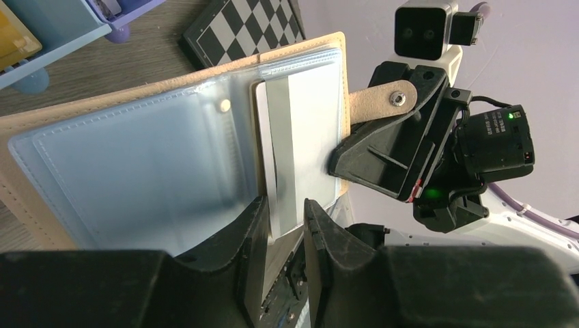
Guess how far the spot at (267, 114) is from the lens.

~0.133 meters

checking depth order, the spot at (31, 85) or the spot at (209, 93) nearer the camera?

the spot at (209, 93)

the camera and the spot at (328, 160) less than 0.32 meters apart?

yes

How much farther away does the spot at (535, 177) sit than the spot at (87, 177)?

~0.574 meters

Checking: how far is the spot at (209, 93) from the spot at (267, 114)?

~0.028 meters

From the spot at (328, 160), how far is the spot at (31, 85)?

~0.177 meters

